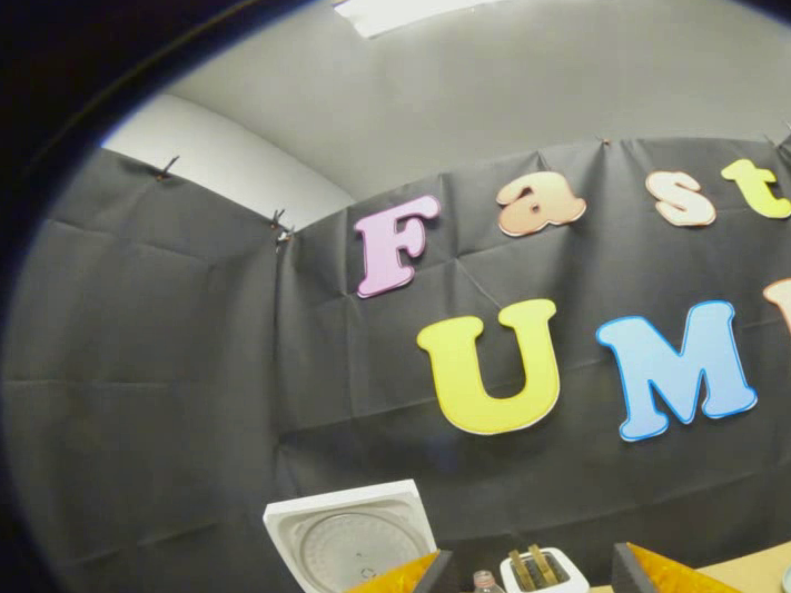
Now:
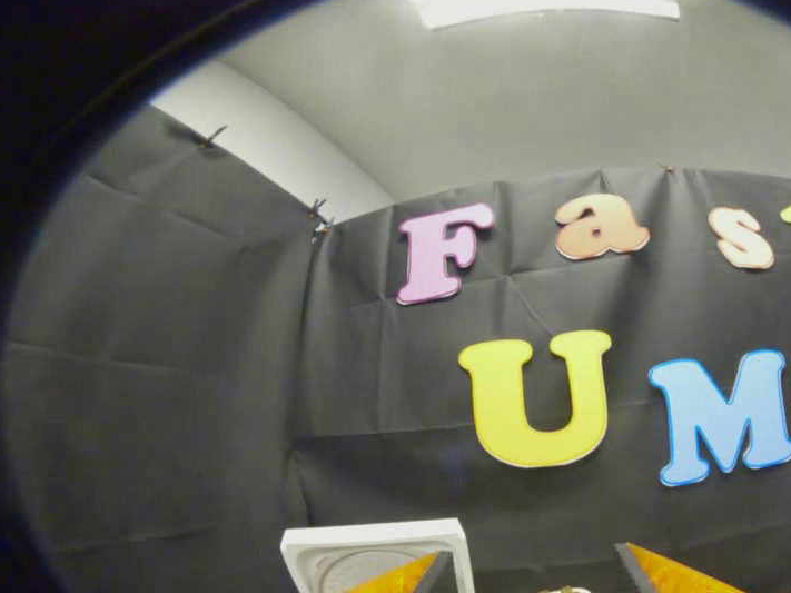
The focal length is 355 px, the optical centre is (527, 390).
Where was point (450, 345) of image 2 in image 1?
[409, 329]
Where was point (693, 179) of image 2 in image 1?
[630, 149]
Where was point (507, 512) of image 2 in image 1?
[478, 479]
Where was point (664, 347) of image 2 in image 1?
[610, 308]
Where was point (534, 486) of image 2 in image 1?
[501, 453]
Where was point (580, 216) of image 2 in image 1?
[519, 195]
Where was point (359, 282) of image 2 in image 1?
[323, 282]
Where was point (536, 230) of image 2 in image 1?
[480, 214]
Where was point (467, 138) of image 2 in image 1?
[417, 132]
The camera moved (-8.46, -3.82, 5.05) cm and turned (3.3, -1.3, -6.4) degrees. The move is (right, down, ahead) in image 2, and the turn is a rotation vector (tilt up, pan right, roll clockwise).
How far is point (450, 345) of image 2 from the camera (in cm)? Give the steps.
In image 1: (409, 329)
Lens distortion: too large to triangulate
Depth by eye ≈ 88.8 cm
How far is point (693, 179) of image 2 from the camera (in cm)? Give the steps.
In image 1: (630, 149)
Lens distortion: too large to triangulate
Depth by eye ≈ 86.1 cm
